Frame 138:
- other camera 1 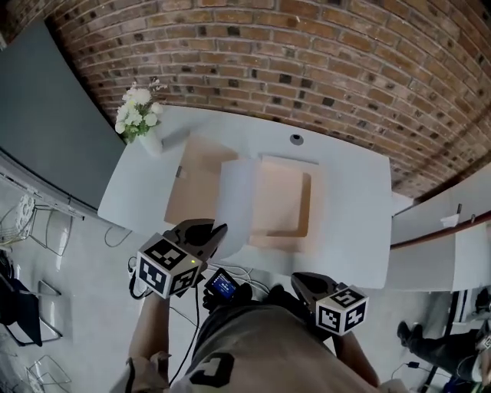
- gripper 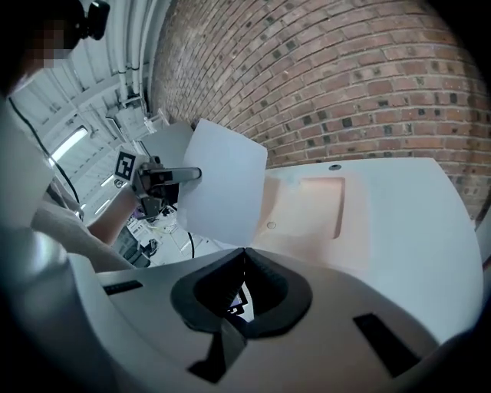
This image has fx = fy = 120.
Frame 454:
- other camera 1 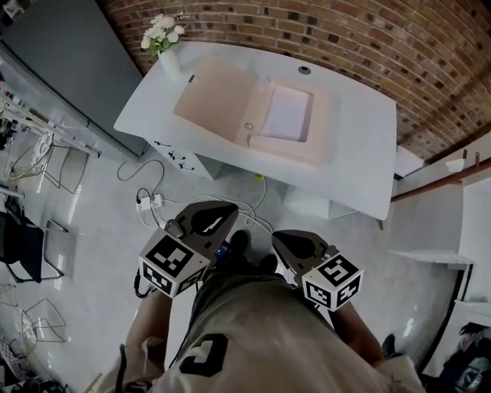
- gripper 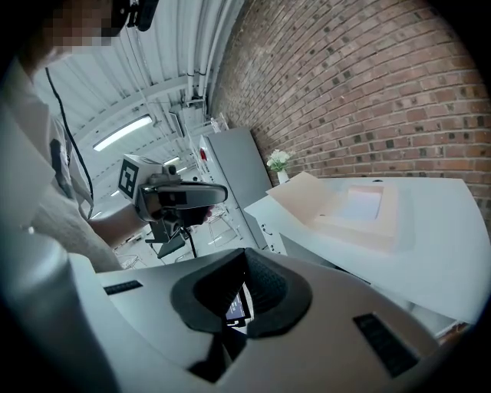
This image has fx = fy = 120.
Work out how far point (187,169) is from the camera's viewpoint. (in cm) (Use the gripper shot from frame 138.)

22.5 centimeters

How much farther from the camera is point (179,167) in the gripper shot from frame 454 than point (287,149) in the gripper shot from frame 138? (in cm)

361.7 centimeters

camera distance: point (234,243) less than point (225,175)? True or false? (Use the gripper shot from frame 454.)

False

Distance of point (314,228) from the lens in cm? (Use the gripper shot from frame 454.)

38.5 centimeters

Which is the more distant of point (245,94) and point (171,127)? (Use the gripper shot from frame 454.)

Point (171,127)

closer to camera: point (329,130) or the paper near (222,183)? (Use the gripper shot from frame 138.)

The paper near (222,183)

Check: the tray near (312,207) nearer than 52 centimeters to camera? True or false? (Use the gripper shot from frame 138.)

True

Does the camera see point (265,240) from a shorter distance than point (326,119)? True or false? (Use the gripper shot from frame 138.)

True

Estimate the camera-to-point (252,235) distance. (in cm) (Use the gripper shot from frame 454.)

134.4 centimeters

